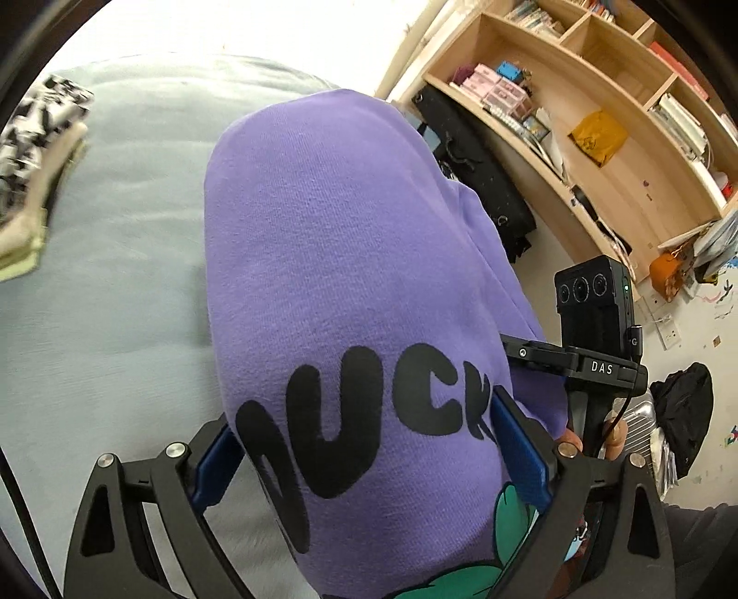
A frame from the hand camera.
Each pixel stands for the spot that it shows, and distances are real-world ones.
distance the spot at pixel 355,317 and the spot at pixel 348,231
About 28 millimetres.
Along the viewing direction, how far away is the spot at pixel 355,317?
About 75 millimetres.
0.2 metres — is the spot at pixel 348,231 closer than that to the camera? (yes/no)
Yes.
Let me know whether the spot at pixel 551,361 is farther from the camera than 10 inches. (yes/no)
No.
